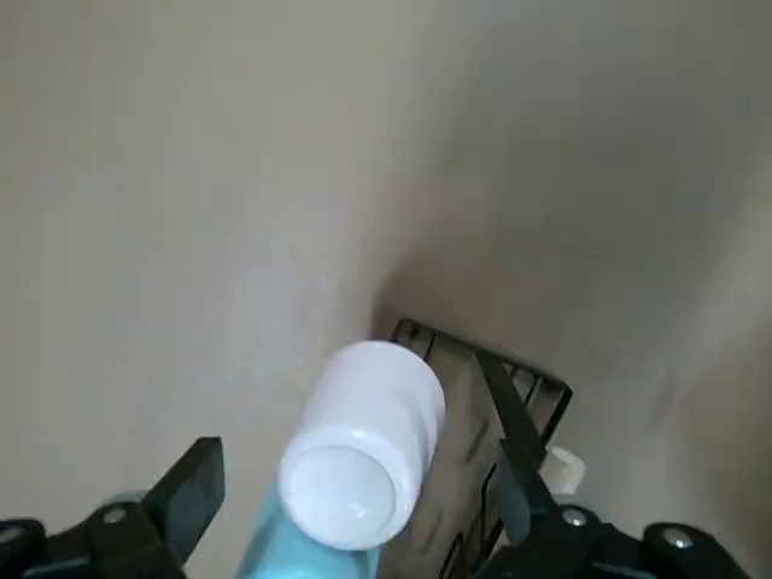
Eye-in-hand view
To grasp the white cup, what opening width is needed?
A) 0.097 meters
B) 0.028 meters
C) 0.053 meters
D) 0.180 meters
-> C
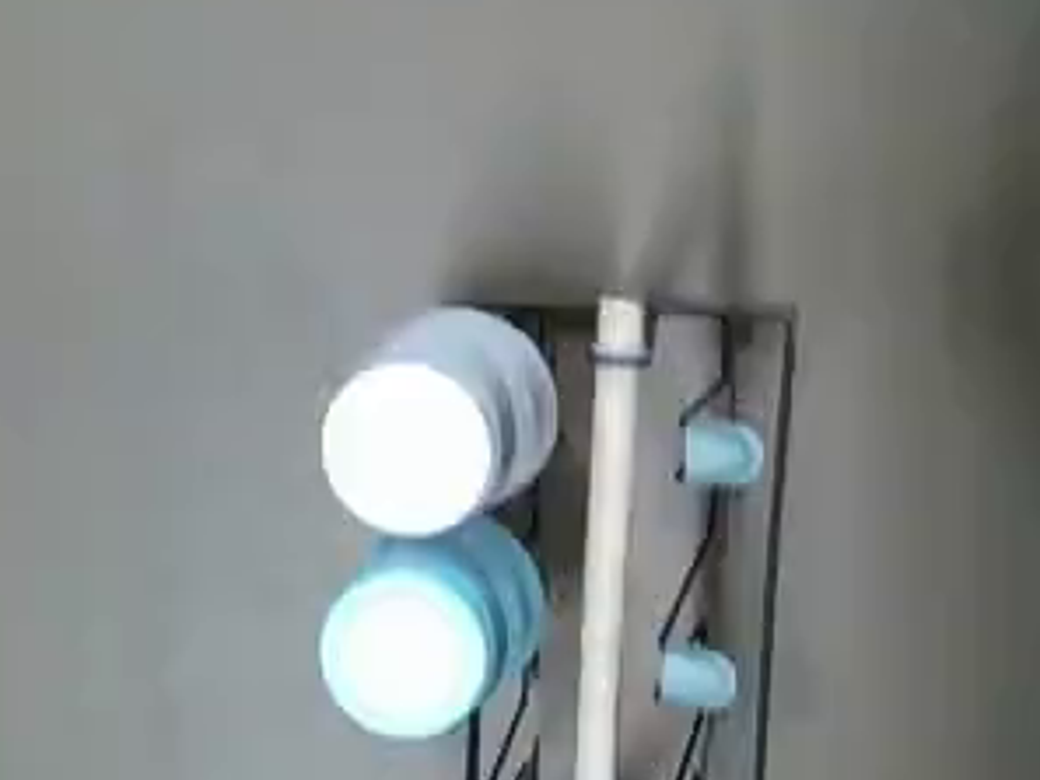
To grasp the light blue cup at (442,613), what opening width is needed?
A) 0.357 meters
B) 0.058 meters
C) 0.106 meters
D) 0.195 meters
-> B
